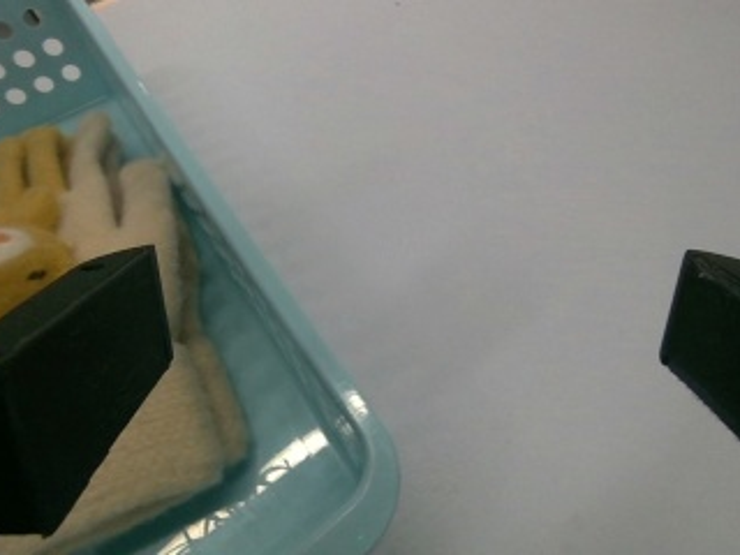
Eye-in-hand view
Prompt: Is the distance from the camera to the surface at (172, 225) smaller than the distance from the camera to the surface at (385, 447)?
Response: nope

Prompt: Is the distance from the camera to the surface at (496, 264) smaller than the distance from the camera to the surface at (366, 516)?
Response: nope

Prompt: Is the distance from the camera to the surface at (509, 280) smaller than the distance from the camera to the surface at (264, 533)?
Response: nope

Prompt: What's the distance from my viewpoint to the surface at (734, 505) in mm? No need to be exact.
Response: 177 mm

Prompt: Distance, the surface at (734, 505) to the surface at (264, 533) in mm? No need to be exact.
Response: 170 mm

